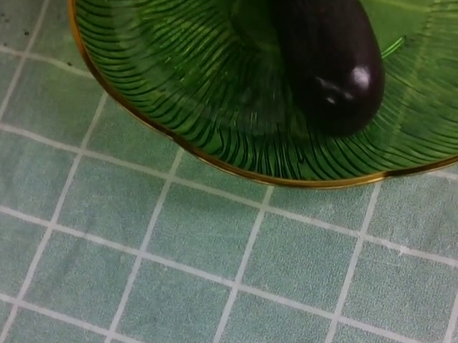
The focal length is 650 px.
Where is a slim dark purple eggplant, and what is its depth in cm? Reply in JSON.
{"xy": [326, 39], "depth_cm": 28.1}
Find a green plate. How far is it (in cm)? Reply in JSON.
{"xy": [176, 41], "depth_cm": 32.9}
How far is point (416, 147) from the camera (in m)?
0.293
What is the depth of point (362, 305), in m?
0.287
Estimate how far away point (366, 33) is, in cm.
28.3
